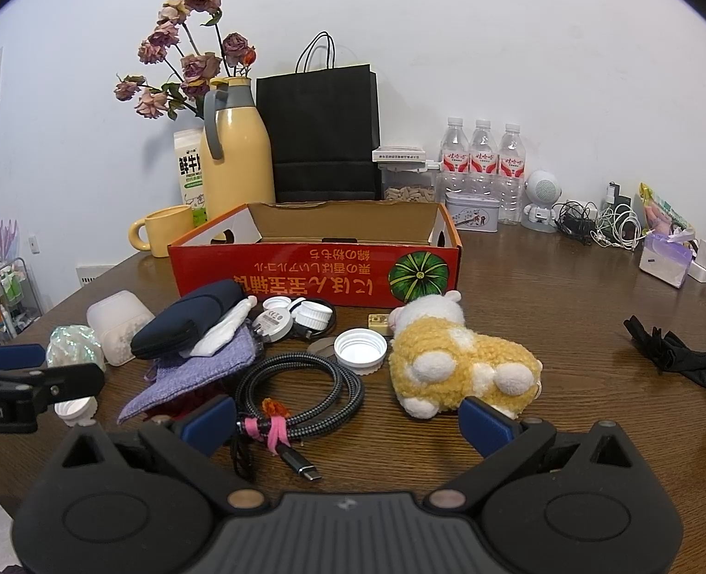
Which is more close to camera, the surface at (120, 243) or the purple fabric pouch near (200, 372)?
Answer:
Looks like the purple fabric pouch near (200, 372).
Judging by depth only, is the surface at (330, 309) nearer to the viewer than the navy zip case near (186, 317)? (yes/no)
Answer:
No.
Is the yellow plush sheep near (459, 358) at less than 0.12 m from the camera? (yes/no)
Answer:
No.
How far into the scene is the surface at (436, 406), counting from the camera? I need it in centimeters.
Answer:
Maybe 20.1 cm.
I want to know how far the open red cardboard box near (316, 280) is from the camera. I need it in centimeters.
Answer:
About 34.9 cm from the camera.
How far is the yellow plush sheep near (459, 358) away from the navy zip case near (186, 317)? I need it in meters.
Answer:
Around 0.205 m, point to point.
